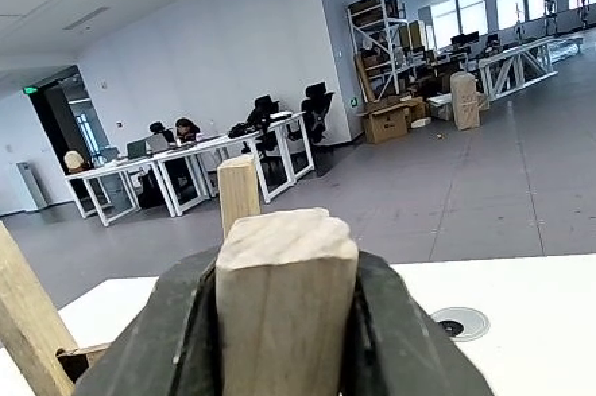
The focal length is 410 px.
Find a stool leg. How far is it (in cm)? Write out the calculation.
Location: (277, 326)
Edges: (221, 369), (340, 369)
Size in pixels = 340 - 221 = 119 px
Real size ~ 2.2 cm
Depth = focal length * real size / size in pixels = 410 * 2.2 / 119 = 7.6 cm
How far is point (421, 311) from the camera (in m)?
0.07
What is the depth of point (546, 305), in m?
0.40
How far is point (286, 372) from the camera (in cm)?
7.4
